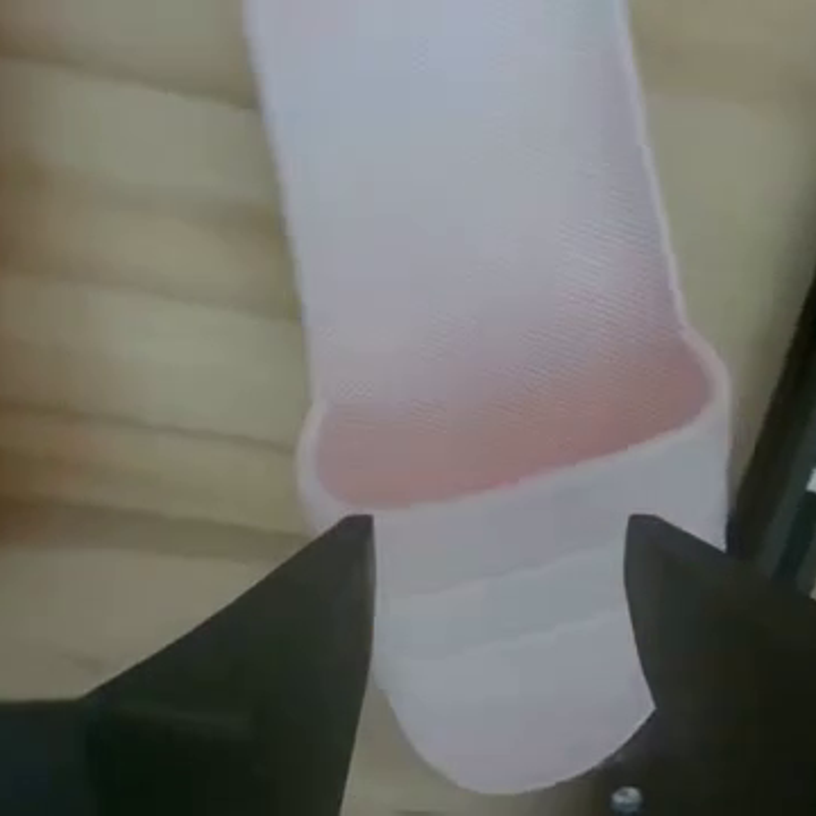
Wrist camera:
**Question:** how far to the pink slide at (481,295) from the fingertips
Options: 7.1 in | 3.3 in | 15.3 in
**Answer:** 3.3 in

